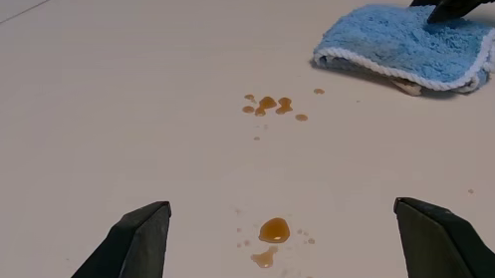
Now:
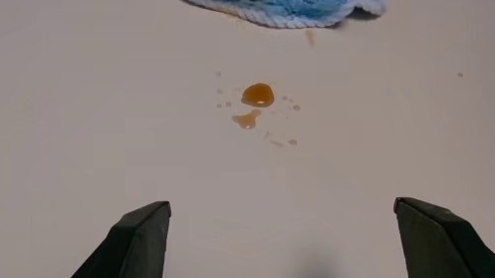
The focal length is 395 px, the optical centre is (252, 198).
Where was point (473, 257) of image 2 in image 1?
on the gripper
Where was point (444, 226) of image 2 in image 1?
on the gripper
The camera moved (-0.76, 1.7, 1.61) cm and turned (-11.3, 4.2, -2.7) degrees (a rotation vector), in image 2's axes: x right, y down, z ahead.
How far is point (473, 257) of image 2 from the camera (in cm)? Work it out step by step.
Match in image 1: it moves with the camera, so can't triangulate
Depth by eye: about 8.7 cm
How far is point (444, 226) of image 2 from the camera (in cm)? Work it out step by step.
Match in image 1: it moves with the camera, so can't triangulate
Depth by eye: about 9.8 cm
